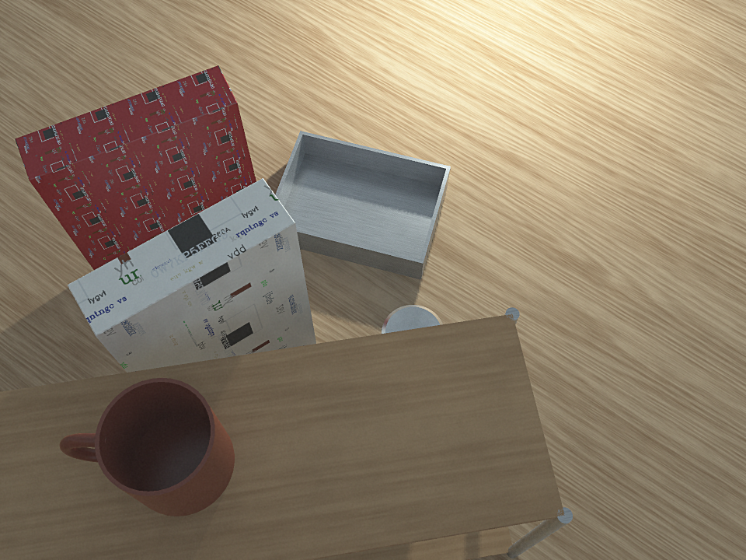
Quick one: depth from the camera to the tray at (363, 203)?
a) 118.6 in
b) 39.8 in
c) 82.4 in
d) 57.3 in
b) 39.8 in
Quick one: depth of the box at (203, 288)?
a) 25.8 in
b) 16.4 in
a) 25.8 in
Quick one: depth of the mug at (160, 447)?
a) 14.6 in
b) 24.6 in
b) 24.6 in
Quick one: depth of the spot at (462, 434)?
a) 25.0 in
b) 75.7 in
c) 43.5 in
a) 25.0 in
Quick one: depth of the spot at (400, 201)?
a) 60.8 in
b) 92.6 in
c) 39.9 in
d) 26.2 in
c) 39.9 in
